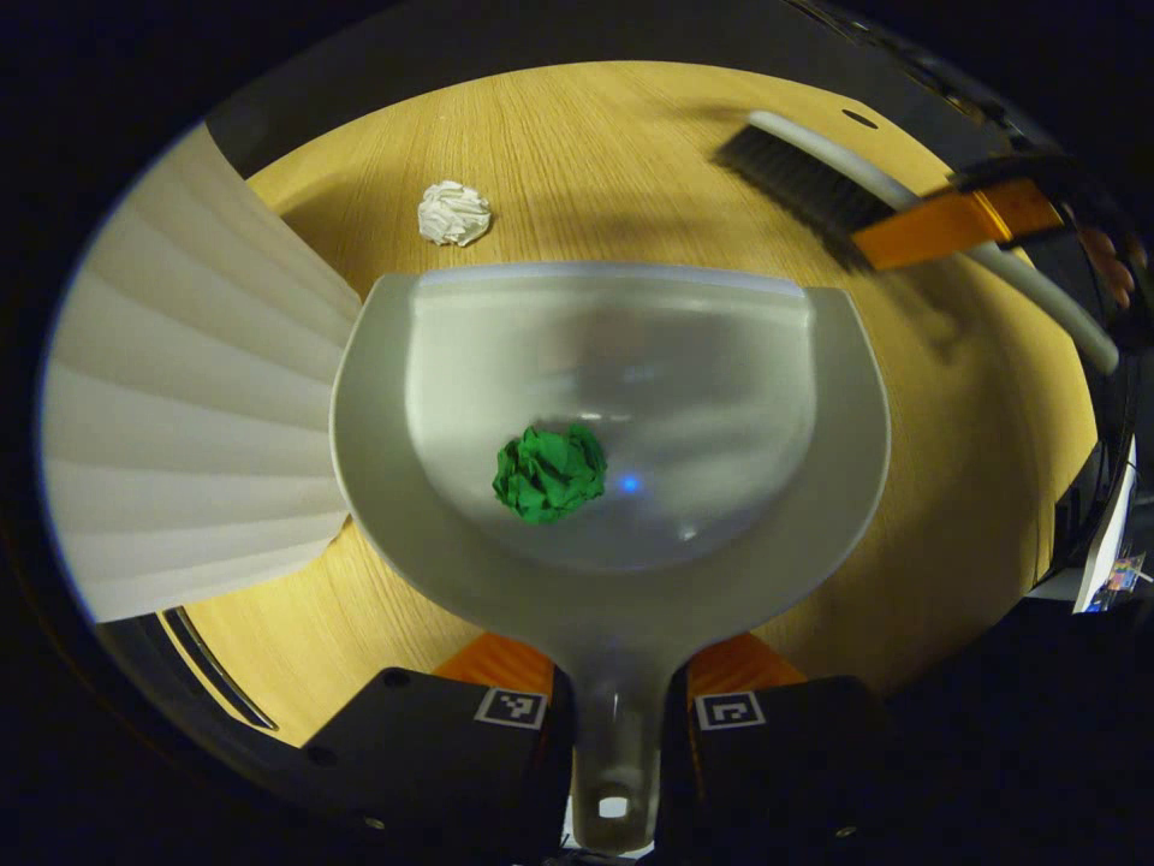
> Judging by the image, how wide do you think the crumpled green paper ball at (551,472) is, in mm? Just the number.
48
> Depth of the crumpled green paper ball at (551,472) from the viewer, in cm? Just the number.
14.0
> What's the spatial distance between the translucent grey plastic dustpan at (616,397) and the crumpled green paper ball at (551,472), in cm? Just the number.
4.5
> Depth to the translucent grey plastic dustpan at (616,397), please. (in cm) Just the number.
15.8
